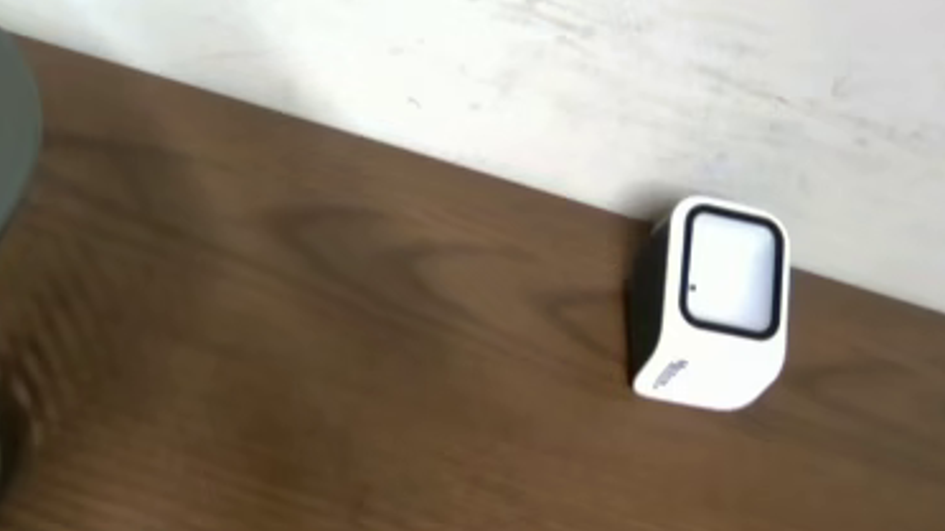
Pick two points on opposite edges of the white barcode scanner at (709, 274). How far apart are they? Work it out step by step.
Real span ≈ 14.0 cm
Edge pixels: (703, 406), (713, 198)
Span in the image = √((713 - 703)² + (406 - 198)²) = 208 px
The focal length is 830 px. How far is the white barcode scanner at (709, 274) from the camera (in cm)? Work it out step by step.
Distance = focal length × real span / span in the image = 830 × 14.0 / 208 = 55.9 cm
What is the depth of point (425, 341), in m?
0.56
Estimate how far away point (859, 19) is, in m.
0.48
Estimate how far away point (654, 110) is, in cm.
56.1
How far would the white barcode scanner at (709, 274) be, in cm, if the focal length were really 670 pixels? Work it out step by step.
Distance = focal length × real span / span in the image = 670 × 14.0 / 208 = 45.1 cm
